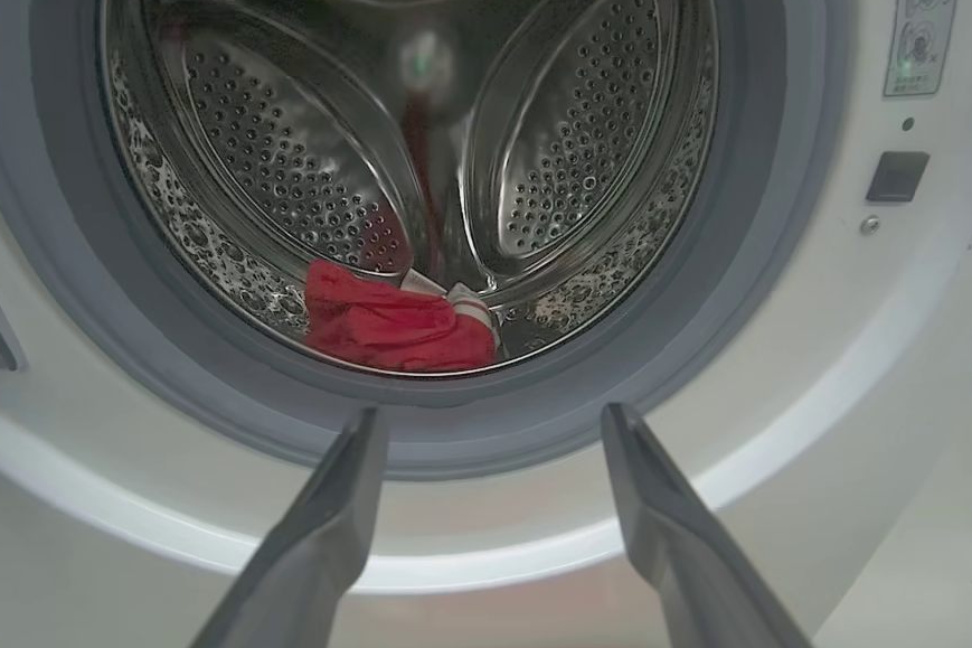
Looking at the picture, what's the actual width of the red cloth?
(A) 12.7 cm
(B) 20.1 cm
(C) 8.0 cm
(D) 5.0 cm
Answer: D
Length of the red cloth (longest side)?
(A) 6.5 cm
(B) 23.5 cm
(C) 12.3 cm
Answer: C
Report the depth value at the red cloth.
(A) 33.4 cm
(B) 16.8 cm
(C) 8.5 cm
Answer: A
